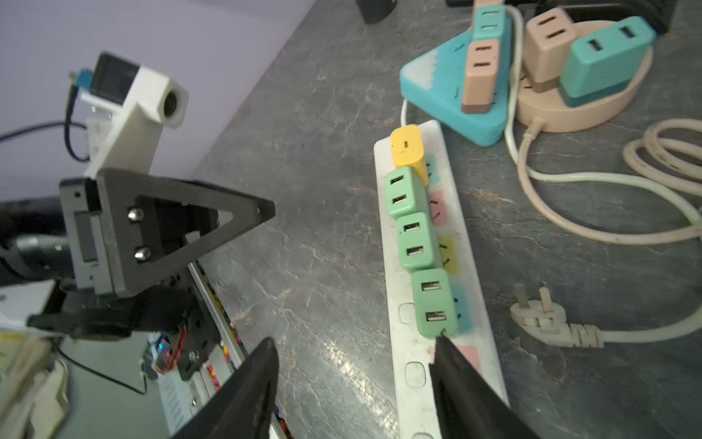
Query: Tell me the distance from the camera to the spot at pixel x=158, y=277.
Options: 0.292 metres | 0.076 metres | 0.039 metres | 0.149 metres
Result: 0.149 metres
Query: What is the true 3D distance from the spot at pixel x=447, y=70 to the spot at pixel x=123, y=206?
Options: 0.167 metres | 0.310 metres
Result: 0.310 metres
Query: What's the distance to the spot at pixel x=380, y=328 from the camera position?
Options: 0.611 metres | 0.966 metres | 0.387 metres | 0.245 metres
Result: 0.245 metres
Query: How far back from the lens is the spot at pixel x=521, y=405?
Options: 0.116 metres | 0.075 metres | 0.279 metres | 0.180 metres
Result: 0.180 metres
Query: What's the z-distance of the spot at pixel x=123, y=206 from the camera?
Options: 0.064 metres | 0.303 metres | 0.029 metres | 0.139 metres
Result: 0.139 metres
